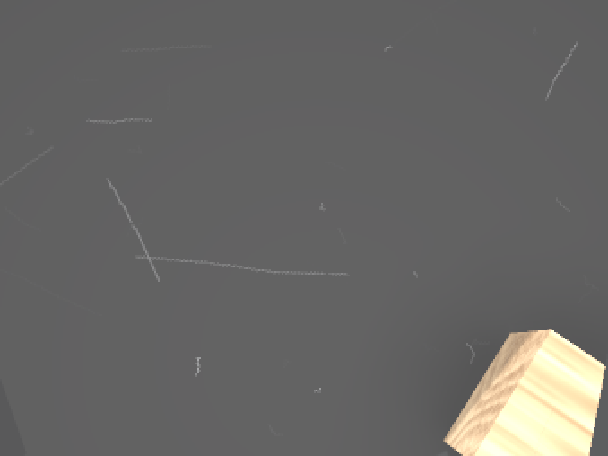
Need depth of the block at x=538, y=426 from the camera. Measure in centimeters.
16.1 cm, roughly.

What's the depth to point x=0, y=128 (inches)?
The camera is 8.7 in from point x=0, y=128.

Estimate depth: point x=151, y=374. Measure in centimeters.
About 20.6 cm.

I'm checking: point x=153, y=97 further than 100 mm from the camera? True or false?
True

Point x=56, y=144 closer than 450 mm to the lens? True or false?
True

